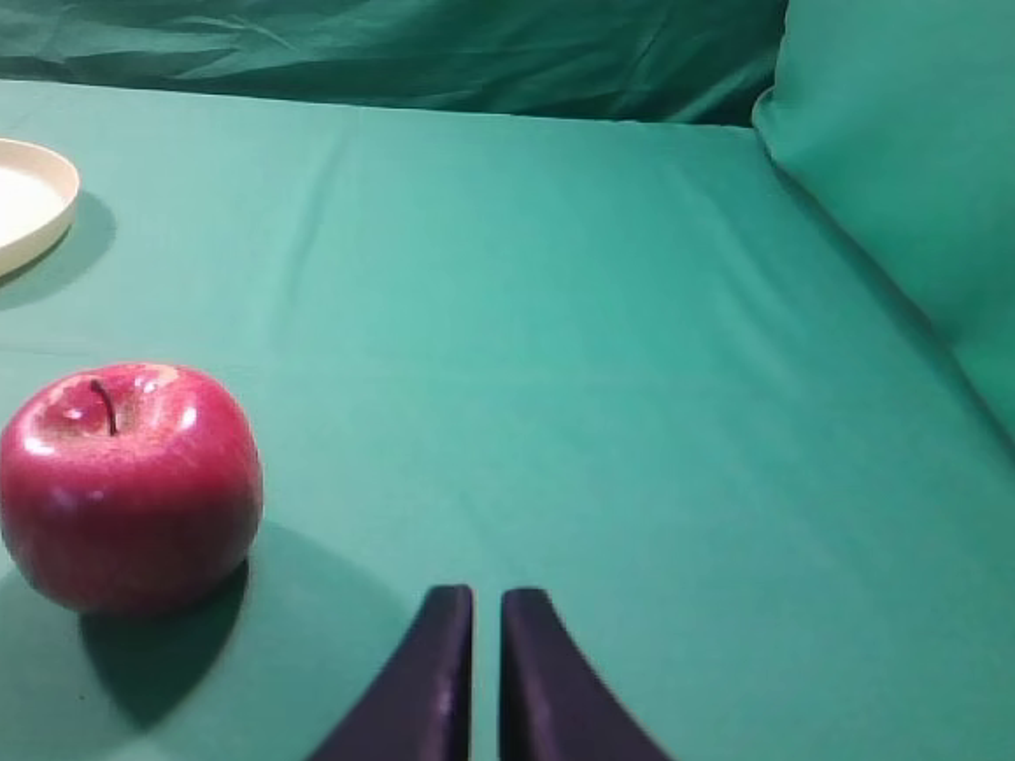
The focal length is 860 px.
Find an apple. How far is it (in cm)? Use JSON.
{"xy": [128, 484], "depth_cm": 24.1}
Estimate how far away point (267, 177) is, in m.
0.555
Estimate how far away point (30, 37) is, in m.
0.693
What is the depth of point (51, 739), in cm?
24.9
